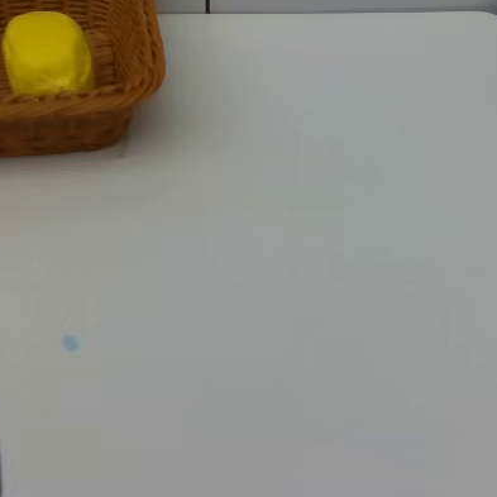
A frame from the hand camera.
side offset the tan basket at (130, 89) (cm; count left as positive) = 8.8
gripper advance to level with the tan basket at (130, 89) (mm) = 391
